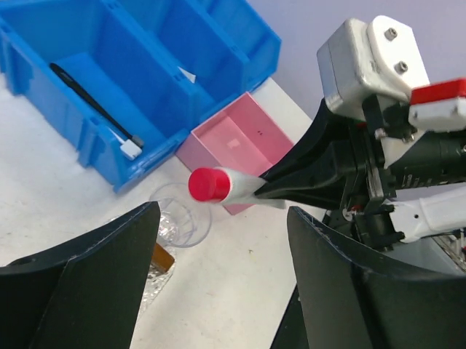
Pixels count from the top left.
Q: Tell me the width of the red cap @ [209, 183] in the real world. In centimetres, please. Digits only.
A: 3.2
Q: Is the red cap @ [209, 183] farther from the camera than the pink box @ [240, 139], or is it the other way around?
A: pink box
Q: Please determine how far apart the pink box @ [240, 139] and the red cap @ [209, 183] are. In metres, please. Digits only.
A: 0.374
